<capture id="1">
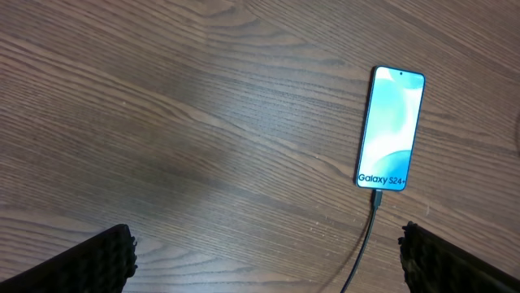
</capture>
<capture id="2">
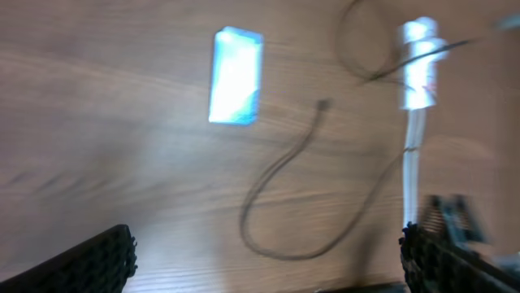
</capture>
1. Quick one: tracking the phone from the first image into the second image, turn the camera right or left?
left
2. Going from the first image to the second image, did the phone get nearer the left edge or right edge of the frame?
left edge
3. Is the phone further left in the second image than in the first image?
yes
